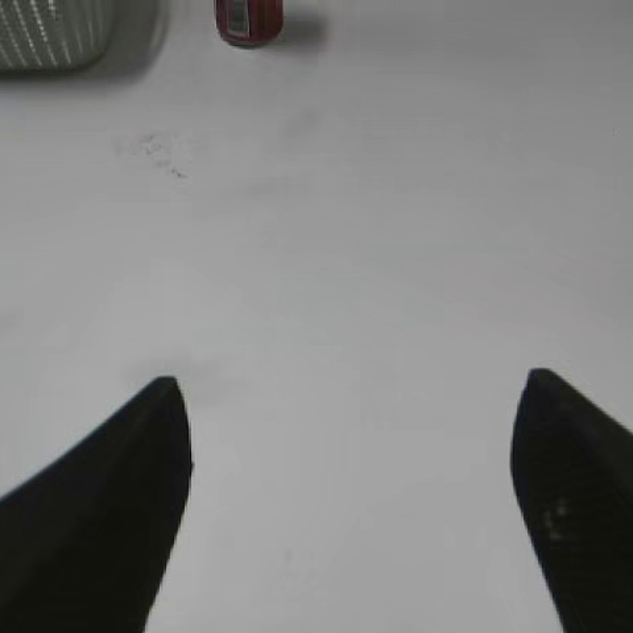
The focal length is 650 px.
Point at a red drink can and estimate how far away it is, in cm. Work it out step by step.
Location: (248, 20)
Edges: (216, 24), (282, 24)
Span in pixels = 282 - 216 = 66 px
True span ≈ 5.2 cm
Distance from the camera = focal length * true span / span in pixels = 650 * 5.2 / 66 = 51.2 cm
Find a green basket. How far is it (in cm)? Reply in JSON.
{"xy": [21, 32], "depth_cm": 45.2}
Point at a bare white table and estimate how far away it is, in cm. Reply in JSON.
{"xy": [439, 224], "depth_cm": 43.3}
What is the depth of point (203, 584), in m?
0.294
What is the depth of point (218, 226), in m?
0.418
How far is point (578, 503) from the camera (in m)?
0.094
